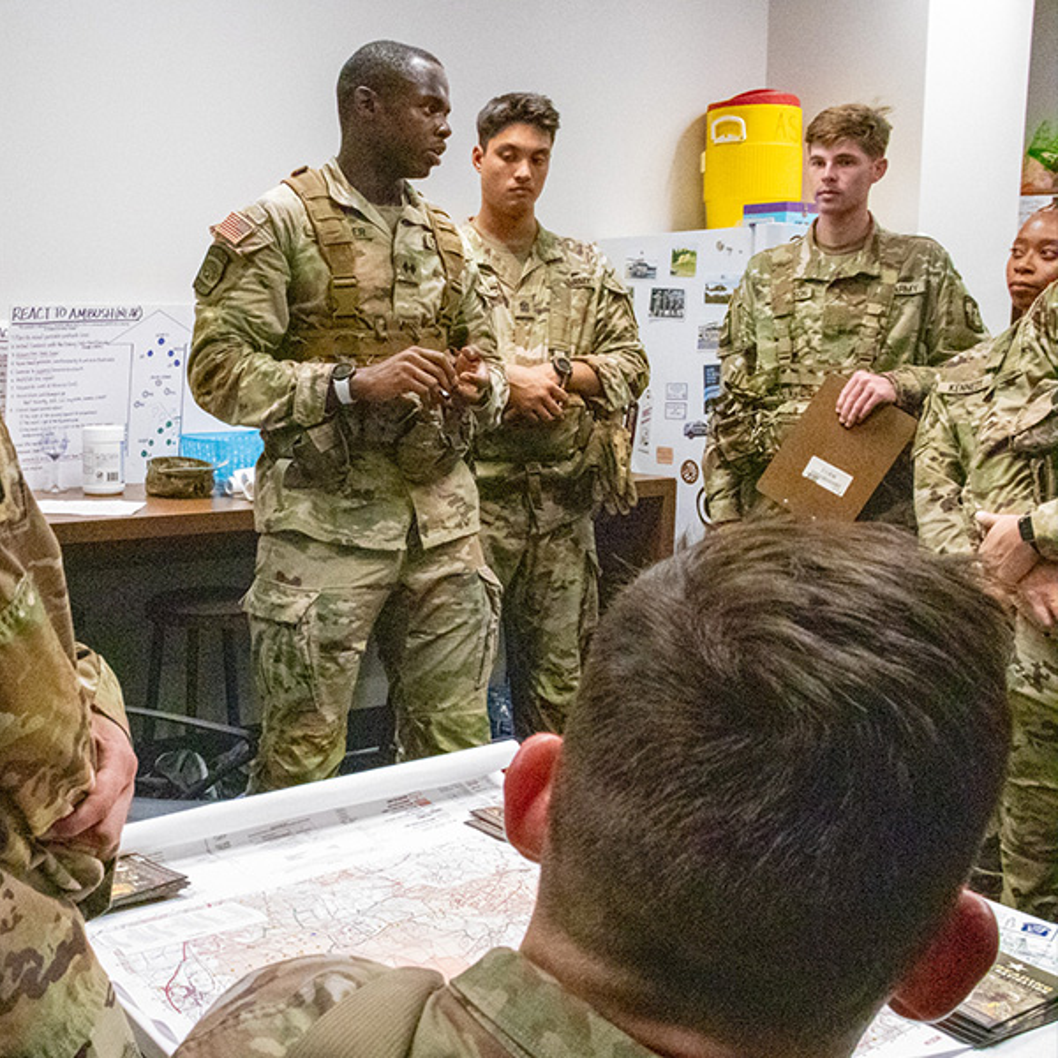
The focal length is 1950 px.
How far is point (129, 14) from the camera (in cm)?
472.2
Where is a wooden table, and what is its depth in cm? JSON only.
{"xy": [235, 522], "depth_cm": 418.8}
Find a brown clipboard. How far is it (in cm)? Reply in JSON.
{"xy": [834, 457], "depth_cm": 416.3}
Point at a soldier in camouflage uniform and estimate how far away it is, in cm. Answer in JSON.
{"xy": [358, 427], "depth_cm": 349.5}
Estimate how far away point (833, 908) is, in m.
1.97
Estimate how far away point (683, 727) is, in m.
1.98
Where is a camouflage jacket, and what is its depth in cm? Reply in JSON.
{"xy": [293, 371], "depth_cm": 344.1}
